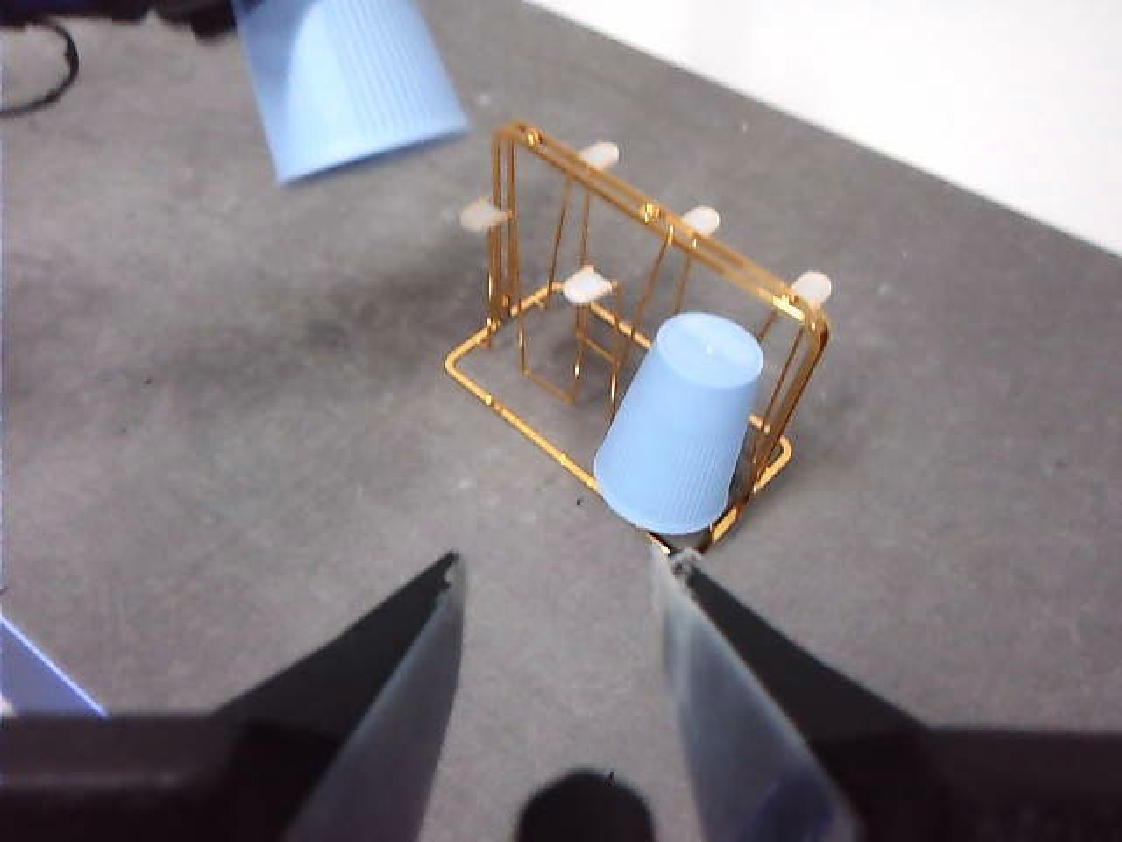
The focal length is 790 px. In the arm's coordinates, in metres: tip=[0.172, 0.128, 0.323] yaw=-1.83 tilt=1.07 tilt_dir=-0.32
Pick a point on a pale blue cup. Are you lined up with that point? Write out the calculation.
Pale blue cup: pixel (663, 465)
Where the gripper would land if lowered straight down: below the image
Gap right in the image ≈ 0.075 m
Gap up in the image ≈ 0.183 m
Image right, in the arm's axes = (cos(yaw), sin(yaw)) = (cos(-1.83), sin(-1.83)) = (-0.256, -0.967)
Image up, in the arm's axes = (-sin(yaw), cos(yaw)) = (0.967, -0.256)
Move = gap right × image right + gap up × image up = 0.075 × (-0.256, -0.967) + 0.183 × (0.967, -0.256) = (0.158, -0.119) m
Target = tip + move = (0.172, 0.128) + (0.158, -0.119) = (0.330, 0.009) m
Length of the move = √(0.158² + (-0.119)²) = 0.198 m
Lined up (within 0.02 m)? 0.198 ≥ 0.02, so no
